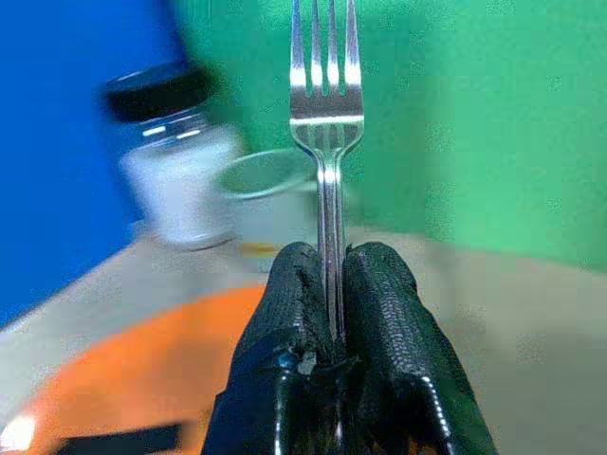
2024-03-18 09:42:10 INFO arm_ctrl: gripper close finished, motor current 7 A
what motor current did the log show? 7 A
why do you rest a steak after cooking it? so it keeps its juices
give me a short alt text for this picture gripper holding up a metal utensil
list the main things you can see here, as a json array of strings ["fork", "black gripper fingers", "jar with a black lid", "pale cup", "orange surface", "table", "green backdrop", "blue backdrop"]
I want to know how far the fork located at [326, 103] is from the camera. 4.8 inches
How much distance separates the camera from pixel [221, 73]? 14.5 inches
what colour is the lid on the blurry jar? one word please black
